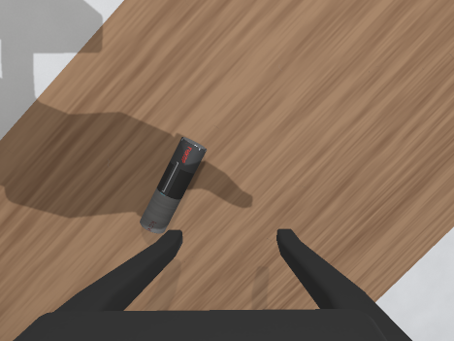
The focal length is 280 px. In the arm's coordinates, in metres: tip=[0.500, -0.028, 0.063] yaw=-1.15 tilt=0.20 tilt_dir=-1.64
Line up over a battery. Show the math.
Battery: at (173, 186)
Where the gripper would land: (222, 211)
Gap right in the image ≈ -0.033 m
Gap up in the image ≈ 0.028 m
Image right, in the arm's axes = (cos(yaw), sin(yaw)) = (cos(-1.15), sin(-1.15)) = (0.408, -0.913)
Image up, in the arm's axes = (-sin(yaw), cos(yaw)) = (0.913, 0.408)
Move = gap right · image right + gap up · image up = -0.033 · (0.408, -0.913) + 0.028 · (0.913, 0.408) = (0.012, 0.042) m
New position = tip + move = (0.500, -0.028) + (0.012, 0.042) = (0.512, 0.014) m
Length of the move = √(0.012² + 0.042²) = 0.044 m
Lined up before the move (within 0.02 m)? 0.044 ≥ 0.02, so no
